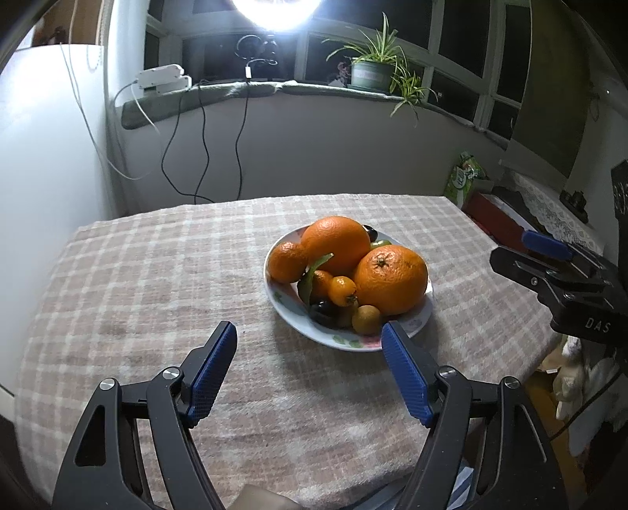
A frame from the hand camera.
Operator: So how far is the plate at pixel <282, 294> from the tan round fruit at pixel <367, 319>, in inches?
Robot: 3.2
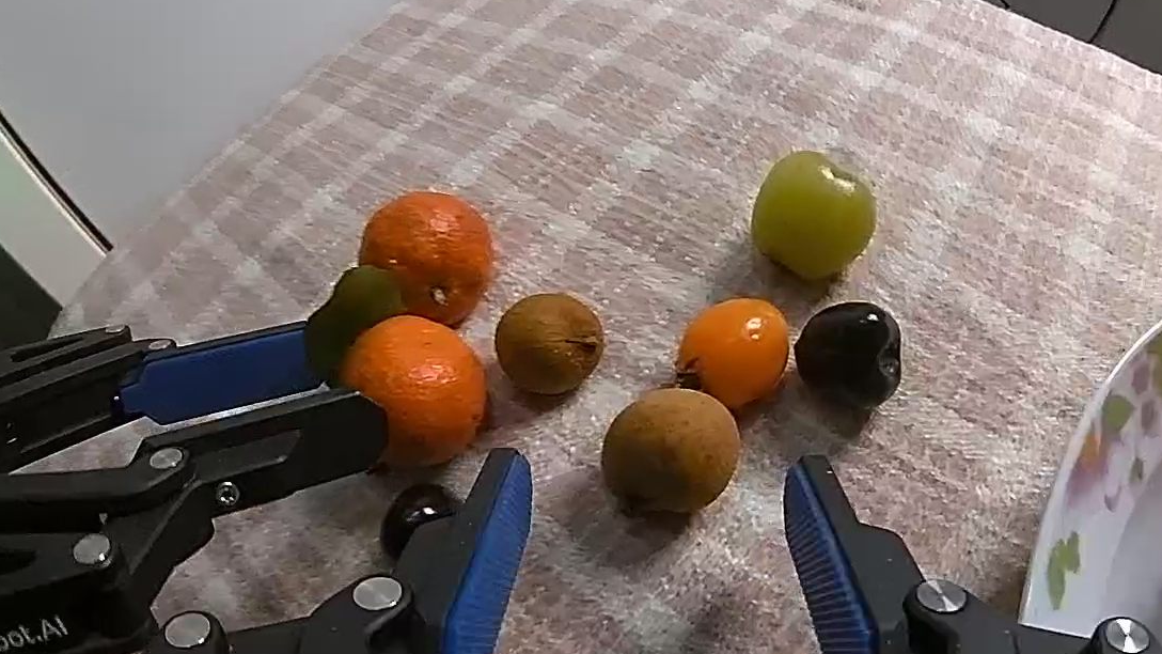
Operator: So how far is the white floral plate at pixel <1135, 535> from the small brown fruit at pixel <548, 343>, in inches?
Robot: 5.8
